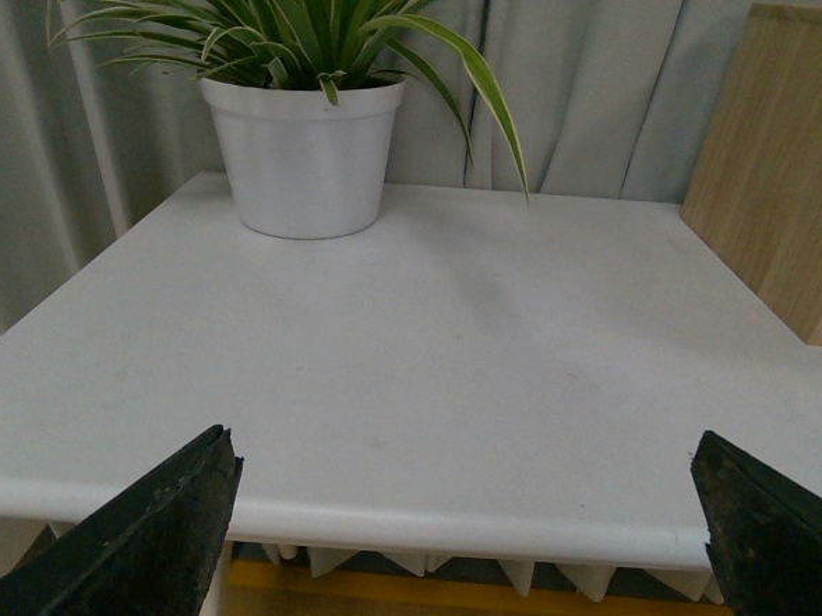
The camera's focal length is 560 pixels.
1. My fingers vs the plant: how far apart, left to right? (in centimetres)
Left: 8.8 cm
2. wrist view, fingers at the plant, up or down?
Up
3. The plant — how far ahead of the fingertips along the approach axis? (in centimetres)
38.1 cm
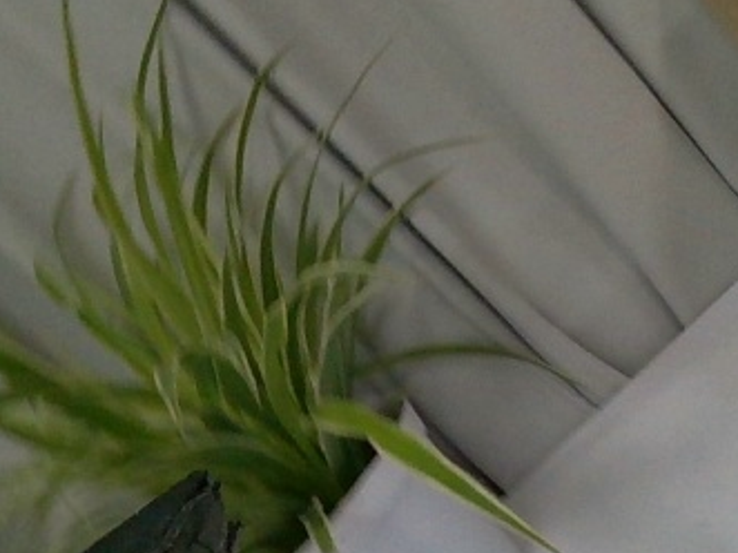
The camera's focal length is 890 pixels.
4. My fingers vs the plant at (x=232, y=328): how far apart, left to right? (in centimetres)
Left: 14.9 cm
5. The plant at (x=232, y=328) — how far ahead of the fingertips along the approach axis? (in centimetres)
33.4 cm
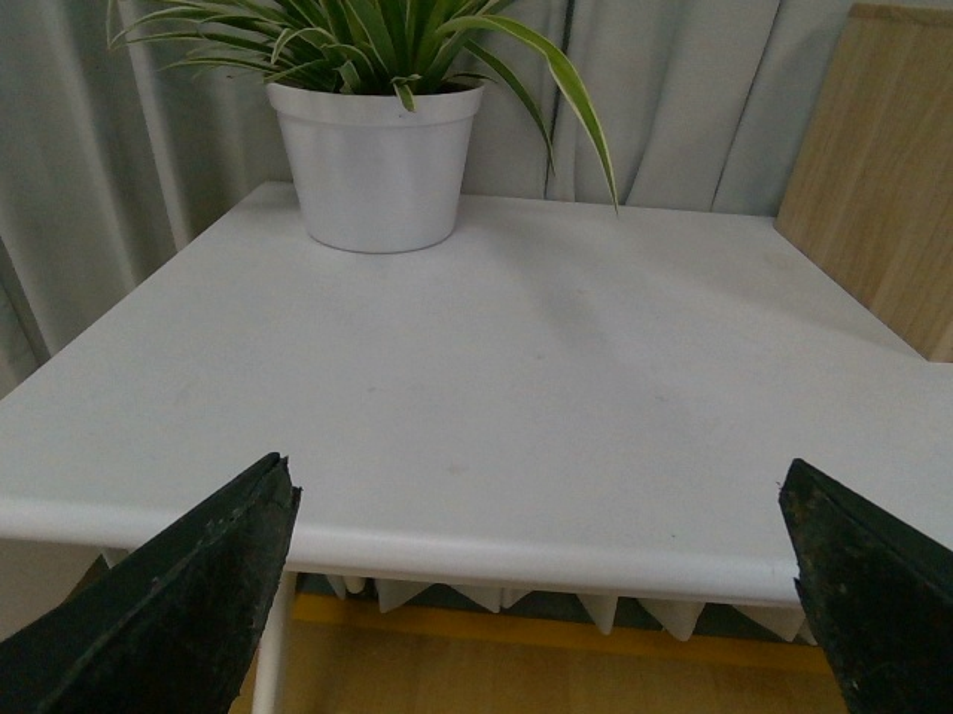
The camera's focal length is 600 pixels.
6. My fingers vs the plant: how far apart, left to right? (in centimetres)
Left: 6.4 cm
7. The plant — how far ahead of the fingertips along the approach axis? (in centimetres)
40.2 cm
